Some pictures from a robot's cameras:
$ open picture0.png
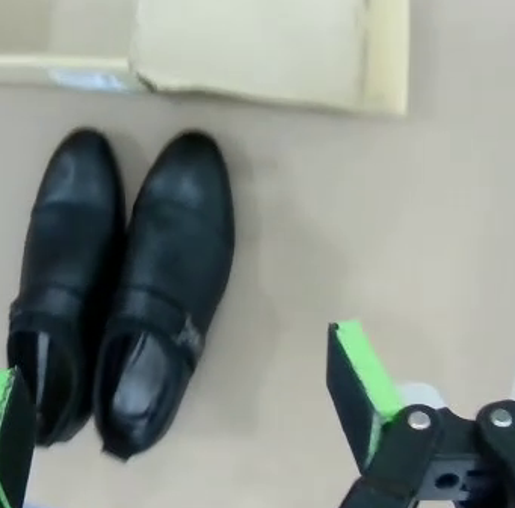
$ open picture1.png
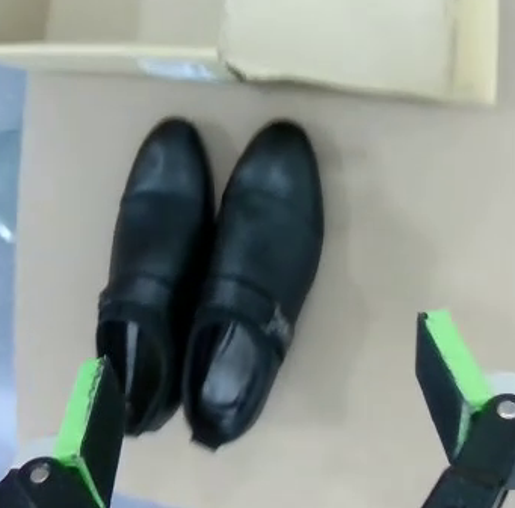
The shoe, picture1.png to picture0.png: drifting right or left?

Left

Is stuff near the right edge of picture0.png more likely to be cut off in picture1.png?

Yes

